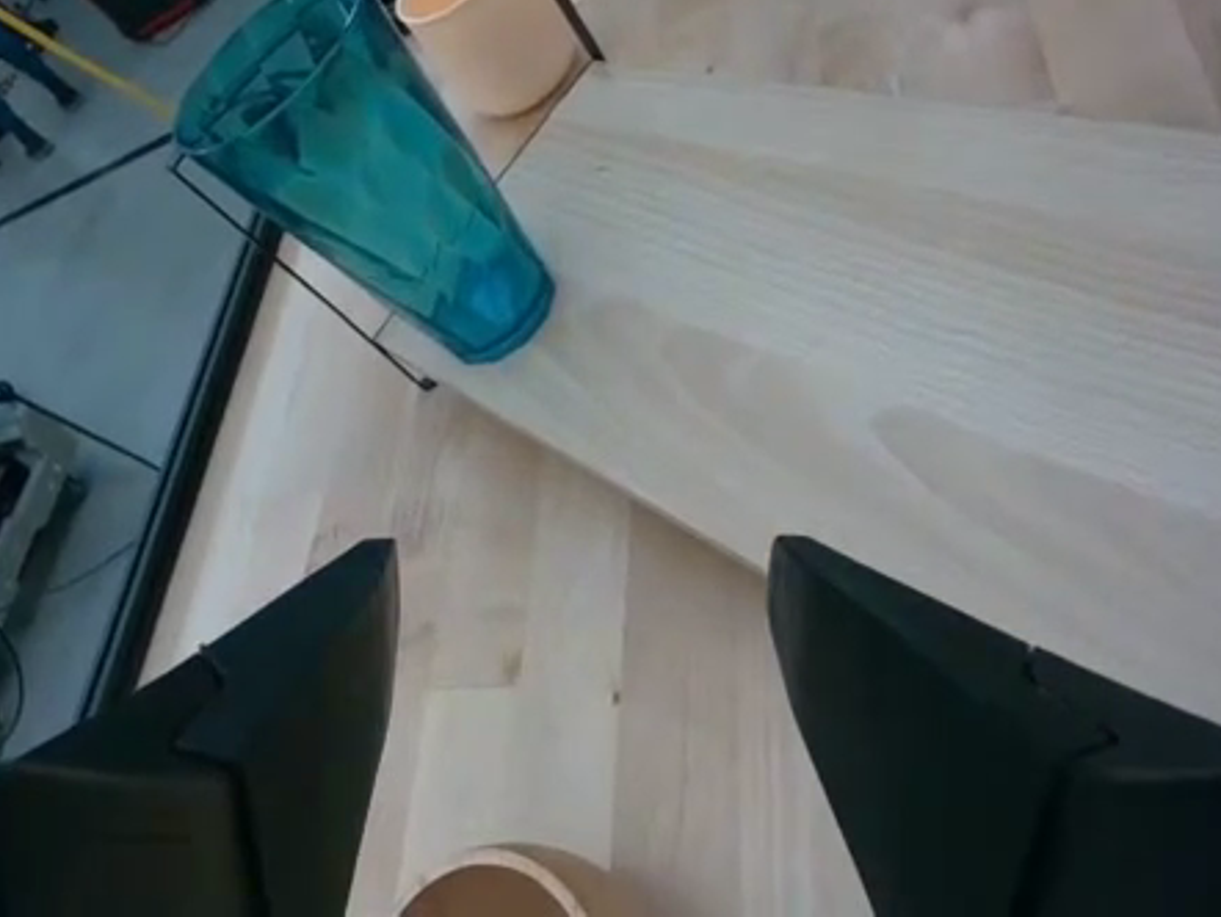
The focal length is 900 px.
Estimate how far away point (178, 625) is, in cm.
50.2
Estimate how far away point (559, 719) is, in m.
0.35
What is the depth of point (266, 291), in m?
0.64
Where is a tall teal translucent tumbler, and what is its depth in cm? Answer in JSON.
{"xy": [319, 125], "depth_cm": 29.5}
